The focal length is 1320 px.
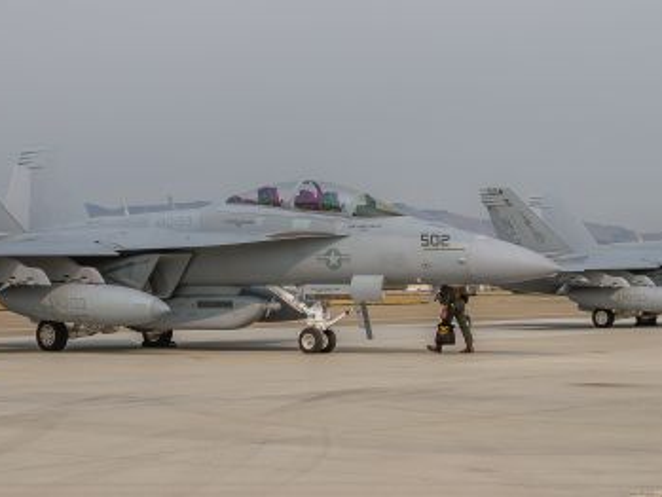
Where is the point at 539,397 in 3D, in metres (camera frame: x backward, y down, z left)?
(-12.08, 1.37, -1.92)

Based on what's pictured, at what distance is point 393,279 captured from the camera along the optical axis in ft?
63.9

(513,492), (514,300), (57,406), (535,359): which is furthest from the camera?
(514,300)

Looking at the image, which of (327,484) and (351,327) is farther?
(351,327)

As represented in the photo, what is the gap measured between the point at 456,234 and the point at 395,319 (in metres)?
21.4

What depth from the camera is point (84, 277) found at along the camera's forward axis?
21147 mm

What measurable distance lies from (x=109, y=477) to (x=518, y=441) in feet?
9.50

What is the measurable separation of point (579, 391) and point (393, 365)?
4596 millimetres

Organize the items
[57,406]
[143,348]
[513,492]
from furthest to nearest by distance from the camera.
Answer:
[143,348]
[57,406]
[513,492]

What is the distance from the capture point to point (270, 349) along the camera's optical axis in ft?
70.2

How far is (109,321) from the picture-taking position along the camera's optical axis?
20003 millimetres

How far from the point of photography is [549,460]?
793 centimetres

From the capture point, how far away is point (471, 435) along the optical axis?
914 centimetres

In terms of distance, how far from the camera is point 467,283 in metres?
19.3

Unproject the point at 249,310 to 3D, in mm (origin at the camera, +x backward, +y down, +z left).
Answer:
(-20173, 939, 1241)

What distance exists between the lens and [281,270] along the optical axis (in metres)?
20.4

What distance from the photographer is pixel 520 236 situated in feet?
115

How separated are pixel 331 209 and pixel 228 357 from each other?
2805 millimetres

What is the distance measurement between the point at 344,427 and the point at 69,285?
1172cm

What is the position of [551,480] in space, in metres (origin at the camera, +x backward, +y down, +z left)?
(-7.14, 1.26, -1.19)

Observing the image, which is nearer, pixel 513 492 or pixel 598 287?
pixel 513 492

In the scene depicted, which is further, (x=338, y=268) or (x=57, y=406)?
(x=338, y=268)

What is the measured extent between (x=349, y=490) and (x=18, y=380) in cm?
865
